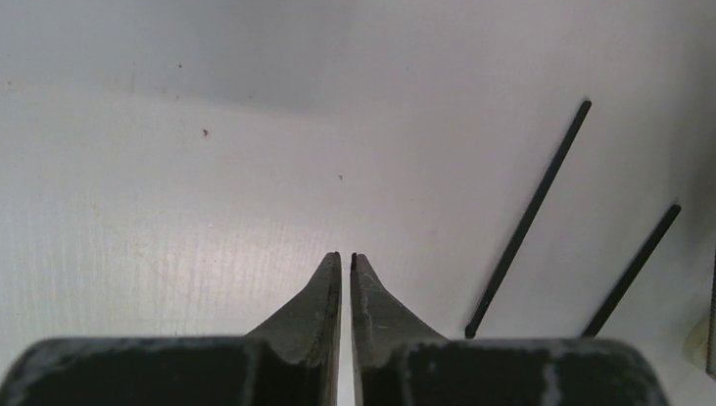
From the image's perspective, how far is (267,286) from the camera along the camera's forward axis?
0.726ft

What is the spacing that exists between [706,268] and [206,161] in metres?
0.40

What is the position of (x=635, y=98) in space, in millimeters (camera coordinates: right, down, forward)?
(165, -62, 254)

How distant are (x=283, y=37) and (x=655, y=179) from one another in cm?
26.3

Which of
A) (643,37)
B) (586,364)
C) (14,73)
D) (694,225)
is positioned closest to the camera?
(586,364)

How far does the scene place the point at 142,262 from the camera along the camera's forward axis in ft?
0.64

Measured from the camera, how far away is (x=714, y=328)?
0.970ft

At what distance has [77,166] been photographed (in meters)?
0.17

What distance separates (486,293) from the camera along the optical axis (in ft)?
0.90

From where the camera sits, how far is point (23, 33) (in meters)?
0.15

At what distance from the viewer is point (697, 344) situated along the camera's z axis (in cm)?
37.8

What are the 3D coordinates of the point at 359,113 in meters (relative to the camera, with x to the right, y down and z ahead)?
(0.001, -0.043, 0.201)

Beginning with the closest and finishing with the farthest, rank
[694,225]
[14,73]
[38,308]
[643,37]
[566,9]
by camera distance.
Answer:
[14,73] < [38,308] < [566,9] < [643,37] < [694,225]

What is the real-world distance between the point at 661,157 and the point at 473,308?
0.16 m

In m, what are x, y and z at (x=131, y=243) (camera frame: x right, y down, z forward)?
(-0.104, 0.019, 0.189)

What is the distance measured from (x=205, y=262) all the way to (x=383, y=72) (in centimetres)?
12.5

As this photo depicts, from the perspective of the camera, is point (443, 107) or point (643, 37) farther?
point (643, 37)

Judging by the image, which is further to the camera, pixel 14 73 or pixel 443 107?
pixel 443 107

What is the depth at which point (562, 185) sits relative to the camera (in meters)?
0.26

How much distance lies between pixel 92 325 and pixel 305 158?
130 mm

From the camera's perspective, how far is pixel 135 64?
164 mm

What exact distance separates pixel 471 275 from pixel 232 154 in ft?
0.54
